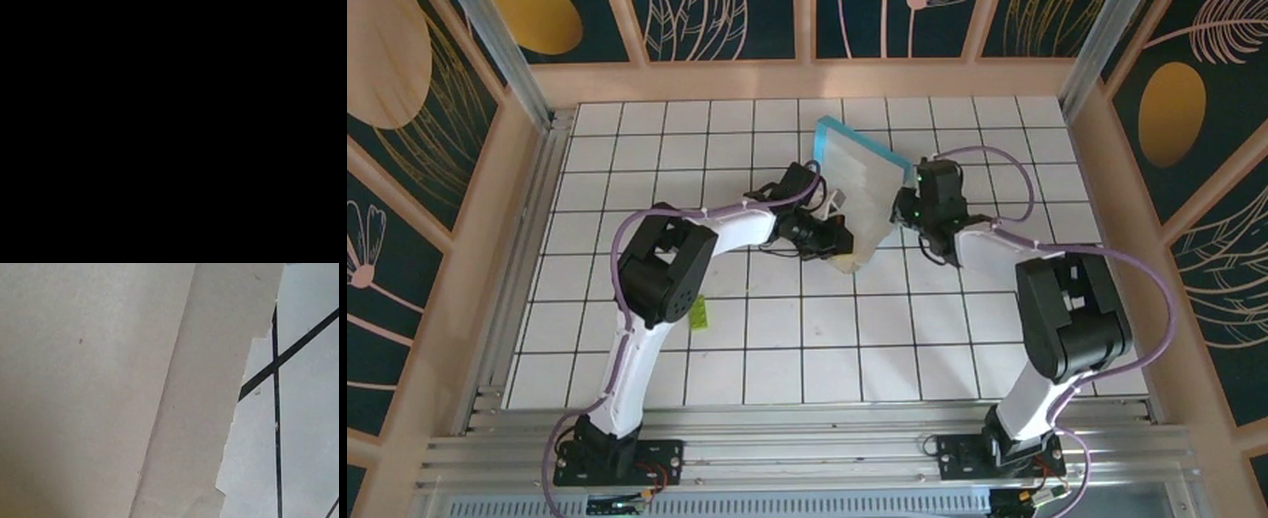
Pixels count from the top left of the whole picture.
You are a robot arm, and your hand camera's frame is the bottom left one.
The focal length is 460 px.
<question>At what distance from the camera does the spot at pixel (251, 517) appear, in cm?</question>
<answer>16.3 cm.</answer>
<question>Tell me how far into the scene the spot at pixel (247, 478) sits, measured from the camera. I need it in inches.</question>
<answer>6.1 in.</answer>
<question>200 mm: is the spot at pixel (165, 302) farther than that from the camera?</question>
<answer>No.</answer>
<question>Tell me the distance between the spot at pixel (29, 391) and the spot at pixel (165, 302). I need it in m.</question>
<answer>0.042 m.</answer>
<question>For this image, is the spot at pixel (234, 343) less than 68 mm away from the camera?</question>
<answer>No.</answer>
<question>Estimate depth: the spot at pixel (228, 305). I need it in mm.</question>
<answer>129 mm.</answer>
